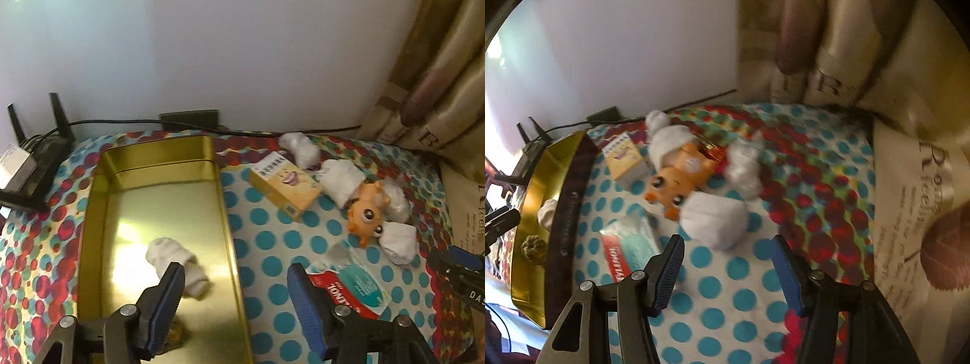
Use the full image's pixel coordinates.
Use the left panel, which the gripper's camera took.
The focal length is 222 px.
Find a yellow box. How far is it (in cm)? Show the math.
Position in the image: (284, 185)
Opposite edges: (258, 161), (311, 205)
Span in pixels = √((311 - 258)² + (205 - 161)²) = 69 px
Physical span ≈ 9.1 cm
Distance from the camera = focal length · physical span / span in pixels = 222 · 9.1 / 69 = 29.3 cm
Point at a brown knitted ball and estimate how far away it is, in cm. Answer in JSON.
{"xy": [176, 337], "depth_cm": 18.2}
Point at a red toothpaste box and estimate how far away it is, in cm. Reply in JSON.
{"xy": [354, 290], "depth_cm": 20.6}
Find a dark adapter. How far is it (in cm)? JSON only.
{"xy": [190, 117], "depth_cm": 35.7}
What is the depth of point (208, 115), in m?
0.36
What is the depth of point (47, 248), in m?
0.23
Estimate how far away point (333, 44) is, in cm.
26.3
